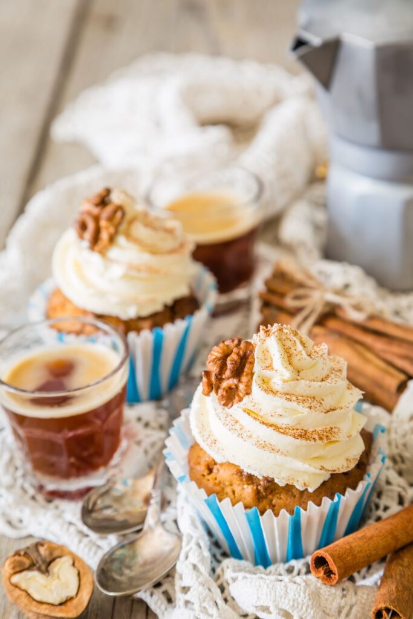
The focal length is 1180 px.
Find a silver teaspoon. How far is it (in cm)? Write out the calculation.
Pixel: (140, 552)
Edges: (115, 595), (164, 463)
Size in pixels = √((164 − 115)² + (595 − 463)²) = 141 px
Real size ≈ 5.3 cm
Depth = focal length × real size ÷ size in pixels = 1180 × 5.3 ÷ 141 = 44.4 cm
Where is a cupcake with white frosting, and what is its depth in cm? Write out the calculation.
Pixel: (276, 447)
Edges: (263, 328), (287, 558)
Size in pixels = √((287 − 263)² + (558 − 328)²) = 231 px
Real size ≈ 8.5 cm
Depth = focal length × real size ÷ size in pixels = 1180 × 8.5 ÷ 231 = 43.4 cm
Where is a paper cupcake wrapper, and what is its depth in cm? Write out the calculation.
Pixel: (268, 526)
Edges: (179, 483), (359, 522)
Size in pixels = √((359 − 179)² + (522 − 483)²) = 184 px
Real size ≈ 6.9 cm
Depth = focal length × real size ÷ size in pixels = 1180 × 6.9 ÷ 184 = 44.2 cm
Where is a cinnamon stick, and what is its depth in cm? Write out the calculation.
Pixel: (364, 367)
Edges: (314, 327), (398, 396)
Size in pixels = √((398 − 314)² + (396 − 327)²) = 109 px
Real size ≈ 4.7 cm
Depth = focal length × real size ÷ size in pixels = 1180 × 4.7 ÷ 109 = 50.9 cm
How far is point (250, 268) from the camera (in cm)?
61.2
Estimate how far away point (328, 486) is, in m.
0.43
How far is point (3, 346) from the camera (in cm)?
49.1
